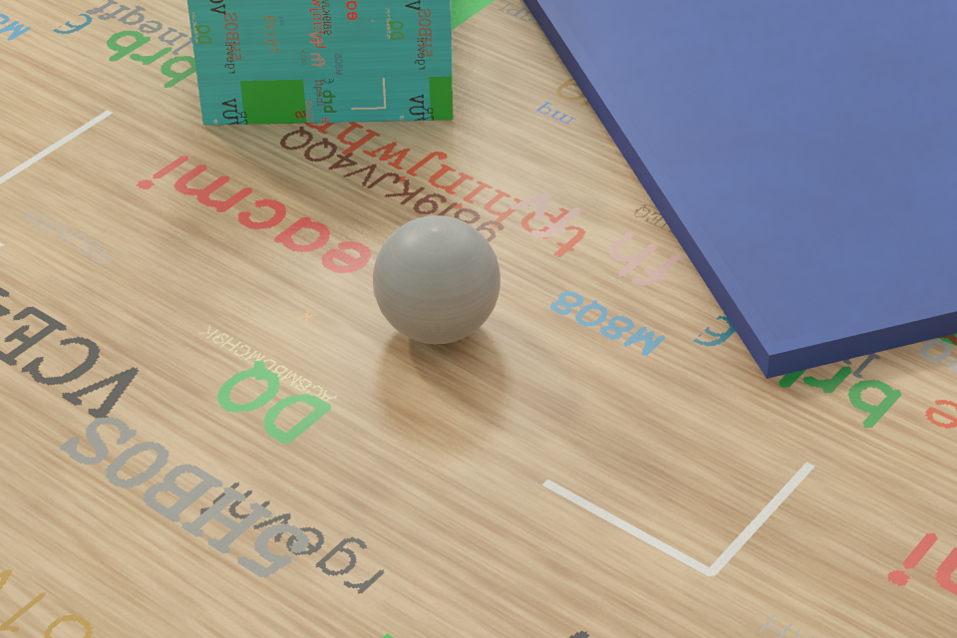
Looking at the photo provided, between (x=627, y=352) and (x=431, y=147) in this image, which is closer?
(x=627, y=352)

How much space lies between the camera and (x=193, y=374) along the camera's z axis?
0.65 metres

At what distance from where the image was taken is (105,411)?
2.089ft

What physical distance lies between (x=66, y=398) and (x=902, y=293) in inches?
11.23

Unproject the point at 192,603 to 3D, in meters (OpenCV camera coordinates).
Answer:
(-0.084, 0.084, 0.575)

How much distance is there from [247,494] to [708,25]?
309mm

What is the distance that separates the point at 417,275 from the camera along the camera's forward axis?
0.63 m

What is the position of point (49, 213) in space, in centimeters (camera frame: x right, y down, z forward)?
(-15.7, -3.9, 71.6)

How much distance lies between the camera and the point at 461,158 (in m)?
0.74

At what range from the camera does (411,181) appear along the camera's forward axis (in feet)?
2.39

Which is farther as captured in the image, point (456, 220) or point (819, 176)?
point (819, 176)

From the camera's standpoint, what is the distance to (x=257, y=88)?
745mm

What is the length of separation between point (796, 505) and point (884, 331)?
0.08 metres

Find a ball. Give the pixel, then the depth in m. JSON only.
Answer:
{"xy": [437, 279], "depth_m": 0.630}

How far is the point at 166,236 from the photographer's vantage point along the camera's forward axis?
0.70m

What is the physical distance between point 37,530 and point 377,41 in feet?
0.78

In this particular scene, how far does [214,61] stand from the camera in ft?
2.42

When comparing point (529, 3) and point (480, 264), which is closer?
point (480, 264)
